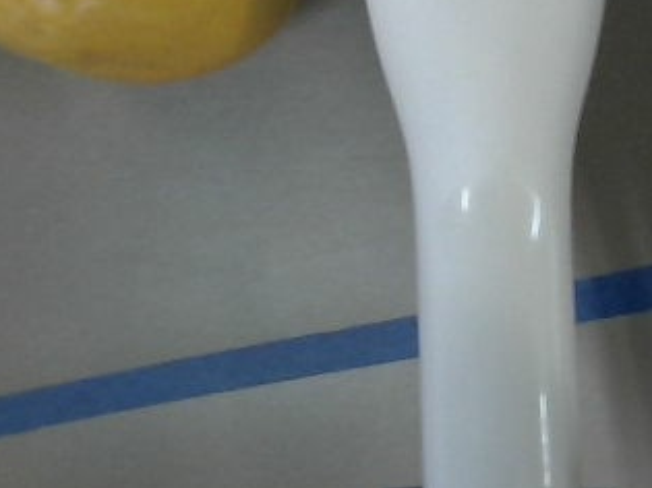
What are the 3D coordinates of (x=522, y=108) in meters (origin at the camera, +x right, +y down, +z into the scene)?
(0.027, -0.019, 0.132)

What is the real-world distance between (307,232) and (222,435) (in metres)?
0.056

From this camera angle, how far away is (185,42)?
17.0 centimetres

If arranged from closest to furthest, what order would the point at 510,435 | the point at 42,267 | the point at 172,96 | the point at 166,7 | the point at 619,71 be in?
the point at 510,435
the point at 166,7
the point at 619,71
the point at 172,96
the point at 42,267

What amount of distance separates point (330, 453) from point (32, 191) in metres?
0.091

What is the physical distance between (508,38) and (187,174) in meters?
0.101

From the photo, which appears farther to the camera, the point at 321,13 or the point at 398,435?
the point at 398,435

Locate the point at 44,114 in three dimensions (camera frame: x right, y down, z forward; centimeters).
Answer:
(-6.1, -2.8, 21.7)

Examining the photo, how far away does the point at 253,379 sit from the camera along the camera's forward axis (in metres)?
0.226

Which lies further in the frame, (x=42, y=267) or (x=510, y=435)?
(x=42, y=267)

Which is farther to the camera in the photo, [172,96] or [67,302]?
[67,302]

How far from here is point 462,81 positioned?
132 millimetres

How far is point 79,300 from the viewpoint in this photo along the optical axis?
230 mm

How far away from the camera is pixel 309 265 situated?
0.214 m

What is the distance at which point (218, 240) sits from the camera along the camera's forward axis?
0.217 meters

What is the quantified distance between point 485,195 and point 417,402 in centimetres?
9.6

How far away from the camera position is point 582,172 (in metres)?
0.194

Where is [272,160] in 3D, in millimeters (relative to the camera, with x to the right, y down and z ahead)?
(-11, -18, 208)

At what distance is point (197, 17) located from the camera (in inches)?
6.54

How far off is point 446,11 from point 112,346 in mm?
133

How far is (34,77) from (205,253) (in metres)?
0.053

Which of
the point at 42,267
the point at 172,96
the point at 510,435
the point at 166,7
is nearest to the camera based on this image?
the point at 510,435

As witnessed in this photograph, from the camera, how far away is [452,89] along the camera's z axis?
0.437 feet
